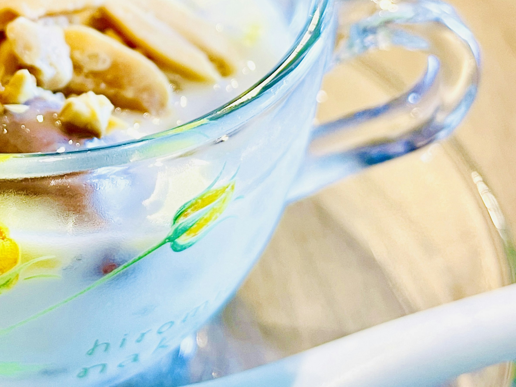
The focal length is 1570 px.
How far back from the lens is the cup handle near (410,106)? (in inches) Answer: 8.2 in from the camera.
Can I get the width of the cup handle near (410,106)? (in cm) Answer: It's about 1.8 cm across.
